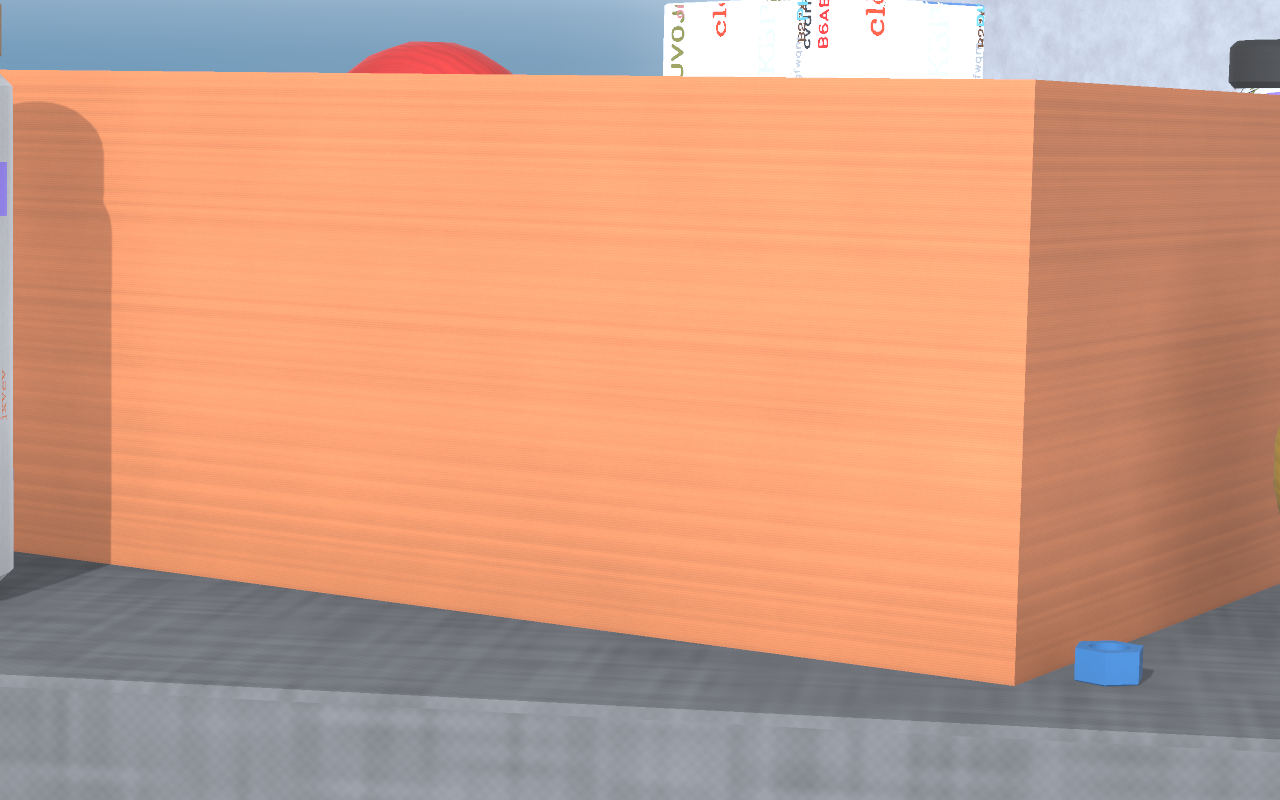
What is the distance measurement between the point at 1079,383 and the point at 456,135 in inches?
5.87

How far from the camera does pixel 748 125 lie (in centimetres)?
57.4

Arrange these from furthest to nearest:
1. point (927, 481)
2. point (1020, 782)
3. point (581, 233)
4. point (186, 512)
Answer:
1. point (186, 512)
2. point (581, 233)
3. point (927, 481)
4. point (1020, 782)

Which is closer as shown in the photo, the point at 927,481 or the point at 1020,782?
the point at 1020,782

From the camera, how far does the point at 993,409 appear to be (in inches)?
21.62

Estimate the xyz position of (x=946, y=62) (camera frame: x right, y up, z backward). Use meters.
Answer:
(0.103, 0.113, -0.930)

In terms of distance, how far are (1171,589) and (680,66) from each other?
15.77 inches

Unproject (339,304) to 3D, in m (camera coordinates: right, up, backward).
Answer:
(-0.069, 0.022, -0.634)

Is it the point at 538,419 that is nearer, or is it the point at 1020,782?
the point at 1020,782

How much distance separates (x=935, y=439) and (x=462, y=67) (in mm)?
287

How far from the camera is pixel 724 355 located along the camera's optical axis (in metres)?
0.58

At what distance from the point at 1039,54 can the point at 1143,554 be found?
5.21 m

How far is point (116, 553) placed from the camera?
676 mm

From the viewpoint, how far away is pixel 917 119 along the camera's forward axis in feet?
1.82

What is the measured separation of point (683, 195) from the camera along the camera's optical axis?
58.4 cm

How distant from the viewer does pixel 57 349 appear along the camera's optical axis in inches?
26.84

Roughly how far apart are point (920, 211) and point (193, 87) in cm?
19.2

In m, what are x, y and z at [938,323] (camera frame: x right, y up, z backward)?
(0.060, 0.015, -0.554)

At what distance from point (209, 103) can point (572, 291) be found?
0.361 feet

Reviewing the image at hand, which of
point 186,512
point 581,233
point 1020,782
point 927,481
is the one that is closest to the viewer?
point 1020,782

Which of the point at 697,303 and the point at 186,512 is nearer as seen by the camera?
the point at 697,303

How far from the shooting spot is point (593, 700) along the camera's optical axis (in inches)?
20.82

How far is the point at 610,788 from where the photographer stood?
524 millimetres
